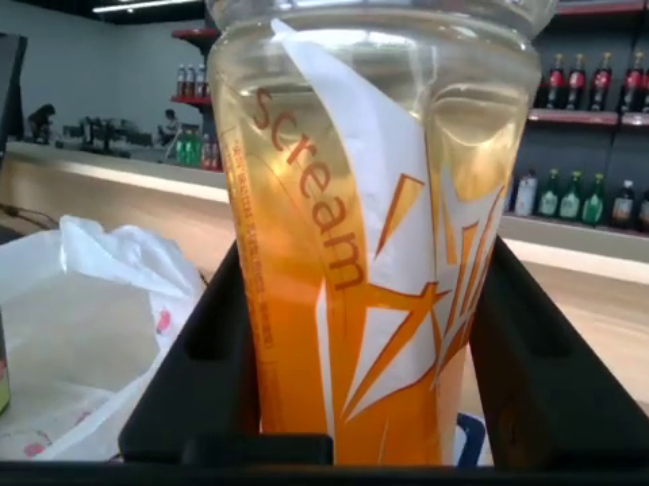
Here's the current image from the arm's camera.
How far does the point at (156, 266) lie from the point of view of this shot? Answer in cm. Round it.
Looks like 35 centimetres.

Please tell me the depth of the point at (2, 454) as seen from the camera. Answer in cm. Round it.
It's 32 centimetres away.

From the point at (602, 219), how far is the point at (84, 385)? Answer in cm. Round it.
Straight line: 183 centimetres.

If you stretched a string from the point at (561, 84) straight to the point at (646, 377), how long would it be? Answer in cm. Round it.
Looks like 150 centimetres.

